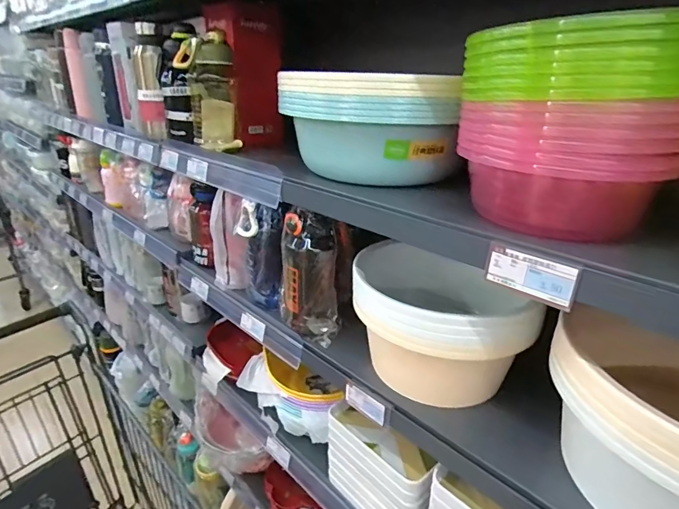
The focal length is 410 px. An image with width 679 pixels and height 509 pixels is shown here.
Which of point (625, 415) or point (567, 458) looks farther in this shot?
point (567, 458)

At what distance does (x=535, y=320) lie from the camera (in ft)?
1.65

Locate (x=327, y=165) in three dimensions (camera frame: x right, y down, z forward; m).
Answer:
(-0.018, -0.135, 0.626)

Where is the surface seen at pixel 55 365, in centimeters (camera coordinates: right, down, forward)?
(-65.9, 25.8, 96.2)

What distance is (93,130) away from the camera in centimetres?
120.2

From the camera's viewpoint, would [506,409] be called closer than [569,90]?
No

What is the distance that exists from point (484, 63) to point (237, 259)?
599 millimetres

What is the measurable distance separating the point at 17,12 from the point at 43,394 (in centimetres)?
135.8

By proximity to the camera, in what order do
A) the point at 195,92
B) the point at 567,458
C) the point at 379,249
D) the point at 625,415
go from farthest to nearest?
1. the point at 195,92
2. the point at 379,249
3. the point at 567,458
4. the point at 625,415

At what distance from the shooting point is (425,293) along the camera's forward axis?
29.32 inches

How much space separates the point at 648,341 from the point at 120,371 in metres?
1.80

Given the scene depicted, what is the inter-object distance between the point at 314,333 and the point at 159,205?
63.8 centimetres

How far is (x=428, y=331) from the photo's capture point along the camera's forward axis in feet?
1.62

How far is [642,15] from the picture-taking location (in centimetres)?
32.9

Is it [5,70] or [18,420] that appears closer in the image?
[18,420]

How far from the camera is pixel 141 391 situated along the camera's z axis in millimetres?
1593

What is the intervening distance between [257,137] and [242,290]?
34.1 cm

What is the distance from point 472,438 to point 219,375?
0.61 metres

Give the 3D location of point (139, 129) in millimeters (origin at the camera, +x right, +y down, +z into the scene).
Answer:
(-466, -290, 964)

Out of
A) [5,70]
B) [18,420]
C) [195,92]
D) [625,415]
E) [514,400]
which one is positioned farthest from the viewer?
[5,70]

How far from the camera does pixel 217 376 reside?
3.228 feet

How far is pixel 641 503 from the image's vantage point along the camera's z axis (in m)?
0.42

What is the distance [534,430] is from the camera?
1.798 ft
